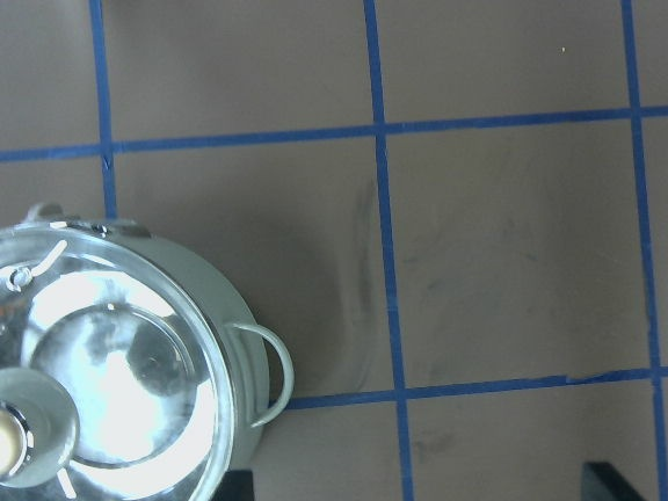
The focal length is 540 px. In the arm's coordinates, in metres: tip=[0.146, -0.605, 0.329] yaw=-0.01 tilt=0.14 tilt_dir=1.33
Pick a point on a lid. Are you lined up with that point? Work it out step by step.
Lid: at (96, 321)
Where the gripper would land: (378, 357)
Gap right in the picture ~ -0.223 m
Gap up in the picture ~ 0.038 m
Picture right, in the arm's axes = (cos(yaw), sin(yaw)) = (cos(-0.01), sin(-0.01)) = (1.000, -0.010)
Picture up, in the arm's axes = (-sin(yaw), cos(yaw)) = (0.010, 1.000)
Move = gap right * picture right + gap up * picture up = -0.223 * (1.000, -0.010) + 0.038 * (0.010, 1.000) = (-0.223, 0.040) m
Target = tip + move = (0.146, -0.605) + (-0.223, 0.040) = (-0.077, -0.565) m
Distance to move = sqrt((-0.223)**2 + 0.040**2) = 0.227 m
Lined up (within 0.02 m)? 0.227 >= 0.02, so no
